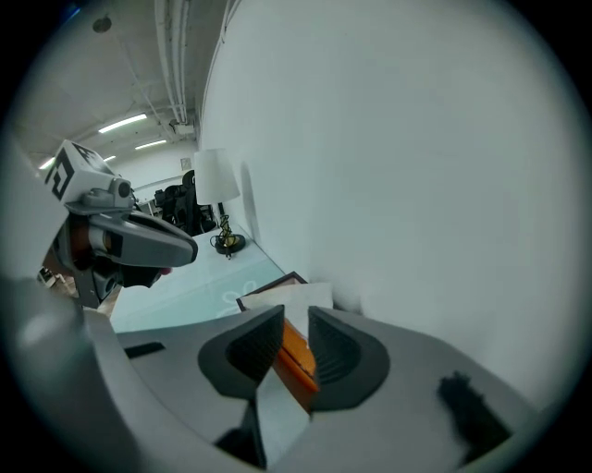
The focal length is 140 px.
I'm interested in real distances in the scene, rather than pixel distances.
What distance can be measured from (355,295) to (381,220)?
0.128 m

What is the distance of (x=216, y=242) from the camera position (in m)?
0.535

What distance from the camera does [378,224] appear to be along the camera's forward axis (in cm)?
14.7

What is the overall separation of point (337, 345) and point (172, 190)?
2119 millimetres

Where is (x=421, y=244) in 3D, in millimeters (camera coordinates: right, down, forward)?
(123, 9, 112)

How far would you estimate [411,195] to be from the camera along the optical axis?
109 mm

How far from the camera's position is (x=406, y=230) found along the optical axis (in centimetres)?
12.2

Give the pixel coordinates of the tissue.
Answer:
(300, 297)

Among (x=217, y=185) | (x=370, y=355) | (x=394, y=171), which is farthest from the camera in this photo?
(x=217, y=185)

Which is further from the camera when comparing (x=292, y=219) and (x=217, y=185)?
(x=217, y=185)

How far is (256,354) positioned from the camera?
0.069m

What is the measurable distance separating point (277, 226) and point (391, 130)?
12.45 inches

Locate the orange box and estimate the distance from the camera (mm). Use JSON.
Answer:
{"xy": [298, 358], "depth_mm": 141}

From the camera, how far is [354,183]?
15.7cm

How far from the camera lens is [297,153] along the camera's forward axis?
8.74 inches

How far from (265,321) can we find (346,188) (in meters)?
0.167

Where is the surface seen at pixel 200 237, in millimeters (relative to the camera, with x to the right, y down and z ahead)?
(-519, 14, 663)

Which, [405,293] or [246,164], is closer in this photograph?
[405,293]

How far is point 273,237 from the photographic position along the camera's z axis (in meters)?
0.413
